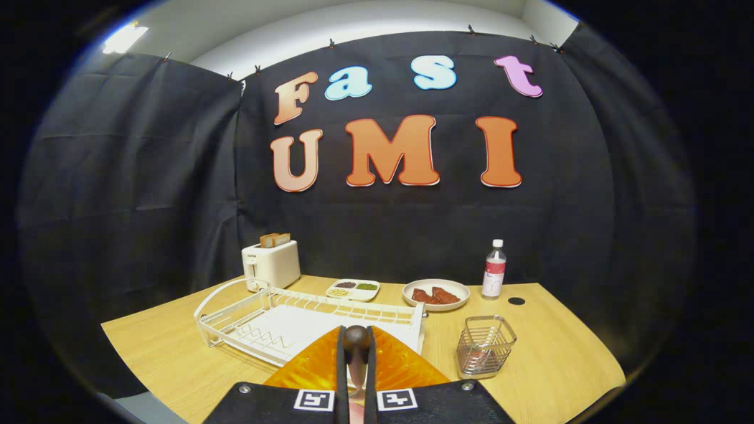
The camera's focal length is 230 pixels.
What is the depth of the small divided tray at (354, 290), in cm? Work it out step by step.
Physical span ≈ 15.2 cm
Edge pixels: (328, 288), (377, 292)
Span in the image = √((377 - 328)² + (292 - 288)²) = 49 px
Depth = focal length · physical span / span in the image = 230 · 15.2 / 49 = 71.3 cm
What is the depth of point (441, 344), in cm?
38.5
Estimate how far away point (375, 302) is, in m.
0.627
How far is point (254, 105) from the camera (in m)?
1.046
